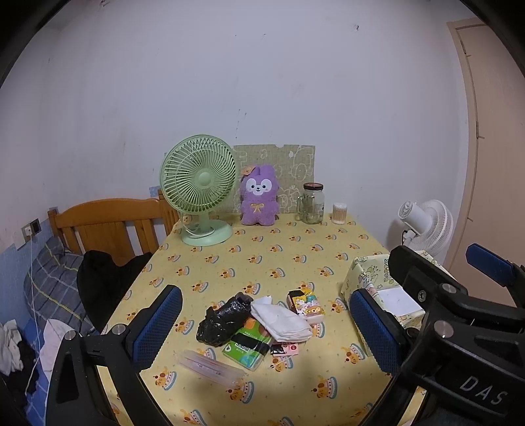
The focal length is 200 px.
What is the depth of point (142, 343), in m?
0.063
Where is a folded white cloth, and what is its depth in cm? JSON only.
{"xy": [282, 318], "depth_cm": 28.4}
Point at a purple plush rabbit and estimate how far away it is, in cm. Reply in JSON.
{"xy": [259, 196], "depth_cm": 69.1}
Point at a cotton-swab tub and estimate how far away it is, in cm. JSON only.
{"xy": [340, 213], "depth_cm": 71.0}
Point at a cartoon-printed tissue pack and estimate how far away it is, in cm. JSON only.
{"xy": [306, 304], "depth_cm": 34.3}
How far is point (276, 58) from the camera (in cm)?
56.4
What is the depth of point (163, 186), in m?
0.451
